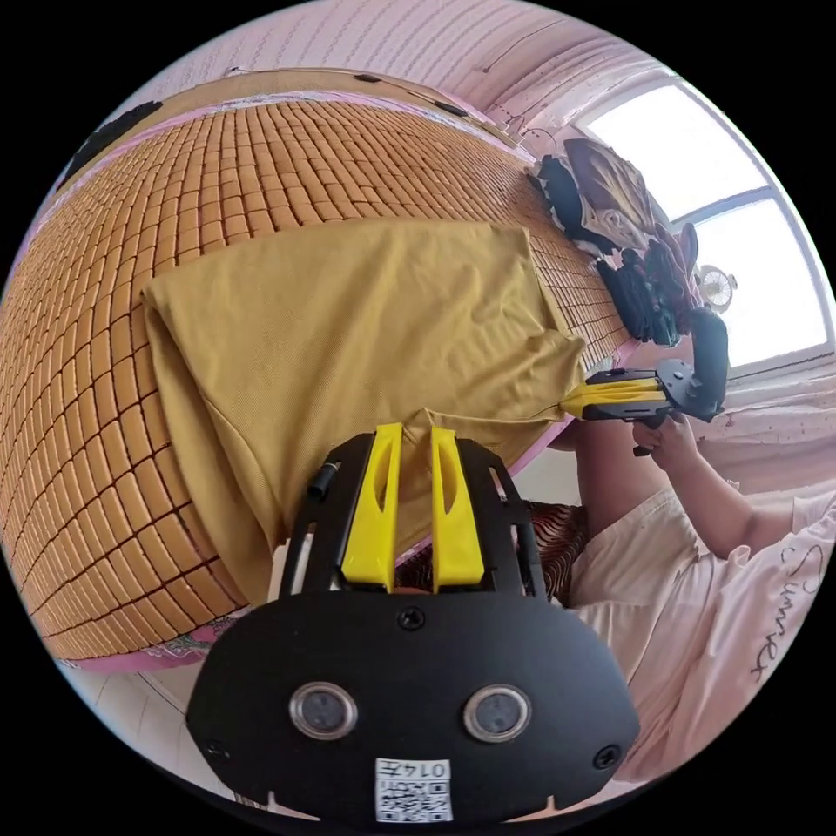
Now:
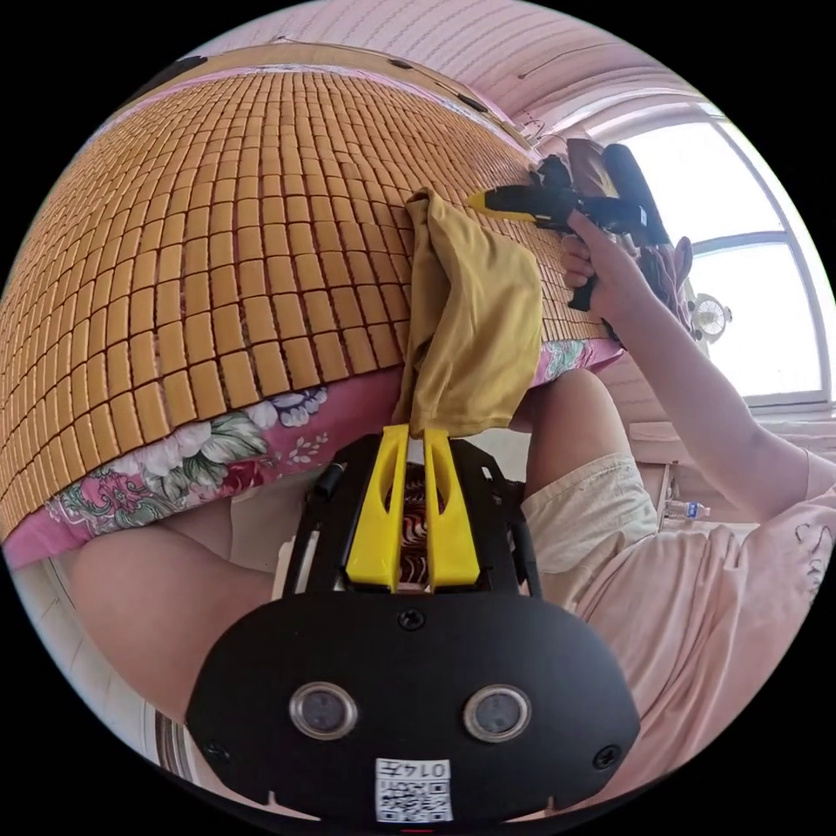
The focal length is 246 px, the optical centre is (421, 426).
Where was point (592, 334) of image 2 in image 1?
[617, 340]
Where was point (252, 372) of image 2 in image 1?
hidden
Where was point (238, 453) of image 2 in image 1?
hidden
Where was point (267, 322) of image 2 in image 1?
hidden
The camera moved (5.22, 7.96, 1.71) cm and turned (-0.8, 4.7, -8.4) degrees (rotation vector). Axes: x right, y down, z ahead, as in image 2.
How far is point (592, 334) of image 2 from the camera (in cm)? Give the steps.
In image 1: (617, 340)
Lens distortion: too large to triangulate
Depth by eye ≈ 48.7 cm
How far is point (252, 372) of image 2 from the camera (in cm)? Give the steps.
In image 1: hidden, so can't triangulate
Depth by eye ≈ 14.1 cm
